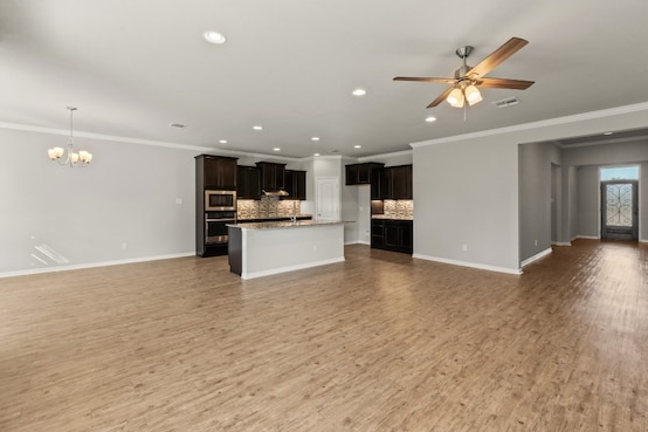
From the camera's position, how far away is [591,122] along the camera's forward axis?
4700 mm

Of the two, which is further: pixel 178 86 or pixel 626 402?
pixel 178 86

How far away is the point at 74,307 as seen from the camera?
4017mm

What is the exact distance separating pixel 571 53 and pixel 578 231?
10089mm

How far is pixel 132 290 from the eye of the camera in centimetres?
470

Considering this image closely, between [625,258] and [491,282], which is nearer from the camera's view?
[491,282]

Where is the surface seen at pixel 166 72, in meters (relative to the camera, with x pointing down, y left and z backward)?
(-1.56, 1.70, -3.22)

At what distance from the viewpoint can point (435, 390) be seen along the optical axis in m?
2.25

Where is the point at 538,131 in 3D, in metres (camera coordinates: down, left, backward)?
(-1.50, -3.82, -5.27)

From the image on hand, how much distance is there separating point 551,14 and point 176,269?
6.59 meters

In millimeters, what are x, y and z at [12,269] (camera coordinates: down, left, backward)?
(975, 5703, -5579)

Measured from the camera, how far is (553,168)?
8703mm

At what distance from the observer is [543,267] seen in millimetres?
6167

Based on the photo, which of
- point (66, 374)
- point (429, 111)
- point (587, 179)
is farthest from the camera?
point (587, 179)

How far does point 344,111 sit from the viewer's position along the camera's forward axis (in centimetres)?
465

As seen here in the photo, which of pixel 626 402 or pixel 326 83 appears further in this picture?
pixel 326 83

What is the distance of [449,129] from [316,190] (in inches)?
181

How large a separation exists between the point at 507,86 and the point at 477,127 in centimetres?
331

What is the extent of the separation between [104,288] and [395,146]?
6.70 meters

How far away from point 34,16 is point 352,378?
12.3 ft

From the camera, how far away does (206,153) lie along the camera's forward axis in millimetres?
7506

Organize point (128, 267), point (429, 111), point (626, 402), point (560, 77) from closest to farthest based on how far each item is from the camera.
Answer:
point (626, 402), point (560, 77), point (429, 111), point (128, 267)

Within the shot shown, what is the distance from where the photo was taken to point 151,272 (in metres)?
5.88
